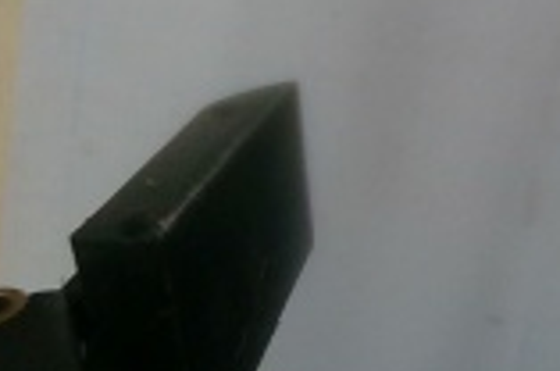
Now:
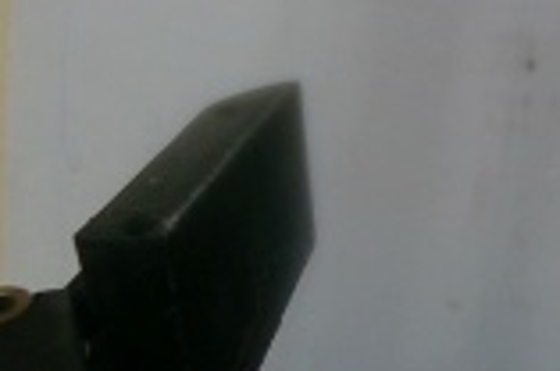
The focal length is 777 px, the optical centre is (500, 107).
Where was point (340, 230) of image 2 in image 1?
[376, 233]
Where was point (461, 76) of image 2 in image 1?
[521, 77]
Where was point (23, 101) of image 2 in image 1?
[34, 75]
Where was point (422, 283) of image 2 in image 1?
[462, 295]
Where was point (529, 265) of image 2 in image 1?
out of view
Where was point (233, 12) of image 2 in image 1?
out of view
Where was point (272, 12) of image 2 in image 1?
out of view
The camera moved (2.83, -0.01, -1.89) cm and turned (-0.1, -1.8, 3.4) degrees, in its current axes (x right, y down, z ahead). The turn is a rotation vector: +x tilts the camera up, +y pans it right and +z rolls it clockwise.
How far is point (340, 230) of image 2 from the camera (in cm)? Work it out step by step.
Same point in image 1: (376, 233)
Lens distortion: small
Without the rotation = (376, 233) rotated by (0.1, 1.8, -3.4) degrees = (409, 237)
Shift in x = 409 − 340 = 69 px
Pixels from centre = 409 − 500 = -91 px
Depth = (focal length × move right − pixels from centre × move ahead) / shift = (777 × 2.83 − (-91) × (-1.89)) / 69 = (2198.91 − 171.99) / 69 = 2026.92 / 69 = 29.4 cm
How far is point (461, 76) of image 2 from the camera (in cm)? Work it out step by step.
Same point in image 1: (521, 77)
Lens distortion: small
Without the rotation = (521, 77) rotated by (0.1, 1.8, -3.4) degrees = (544, 74)
Shift in x = 544 − 461 = 83 px
Pixels from centre = 544 − 500 = 44 px
Depth = (focal length × move right − pixels from centre × move ahead) / shift = (777 × 2.83 − 44 × (-1.89)) / 83 = (2198.91 − (-83.16)) / 83 = 2282.07 / 83 = 27.5 cm
